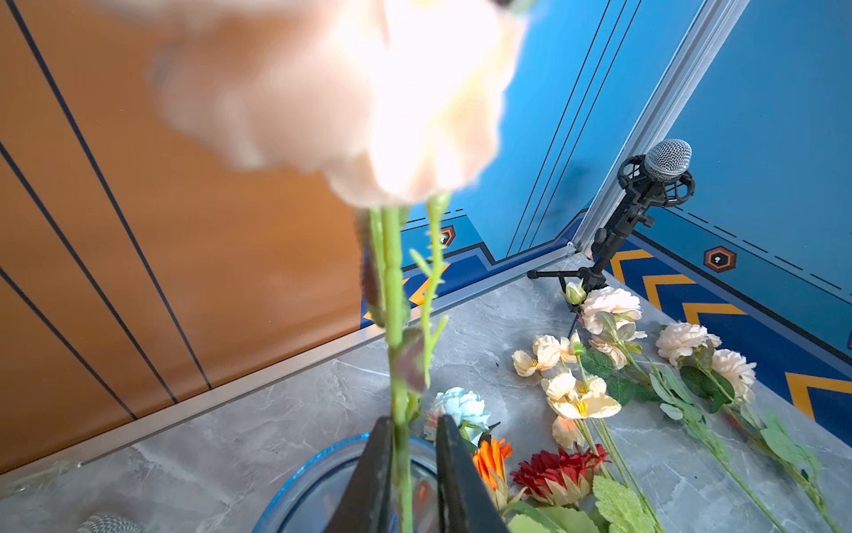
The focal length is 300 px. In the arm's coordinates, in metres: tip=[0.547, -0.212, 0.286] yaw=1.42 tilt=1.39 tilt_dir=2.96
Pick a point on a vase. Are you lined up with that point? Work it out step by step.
Vase: pixel (300, 509)
Going straight down, the gripper lands at: (417, 430)
Gap right in the image ~ -0.038 m
Gap up in the image ~ -0.008 m
Image right, in the arm's axes = (cos(yaw), sin(yaw)) = (cos(1.42), sin(1.42)) = (0.150, 0.989)
Image up, in the arm's axes = (-sin(yaw), cos(yaw)) = (-0.989, 0.150)
Move = gap right * image right + gap up * image up = -0.038 * (0.150, 0.989) + (-0.008) * (-0.989, 0.150) = (0.002, -0.039) m
New position = tip + move = (0.547, -0.212) + (0.002, -0.039) = (0.549, -0.251) m
Distance to move = sqrt(0.002**2 + (-0.039)**2) = 0.039 m
Lined up (within 0.02 m)? 0.039 >= 0.02, so no
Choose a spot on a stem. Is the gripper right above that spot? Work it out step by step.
Stem: pixel (400, 458)
Going straight down, the gripper lands at: (417, 430)
Gap right in the image ~ -0.004 m
Gap up in the image ~ -0.006 m
Image right, in the arm's axes = (cos(yaw), sin(yaw)) = (cos(1.42), sin(1.42)) = (0.150, 0.989)
Image up, in the arm's axes = (-sin(yaw), cos(yaw)) = (-0.989, 0.150)
Move = gap right * image right + gap up * image up = -0.004 * (0.150, 0.989) + (-0.006) * (-0.989, 0.150) = (0.005, -0.005) m
New position = tip + move = (0.547, -0.212) + (0.005, -0.005) = (0.552, -0.217) m
Distance to move = sqrt(0.005**2 + (-0.005)**2) = 0.007 m
Lined up (within 0.02 m)? 0.007 < 0.02, so yes
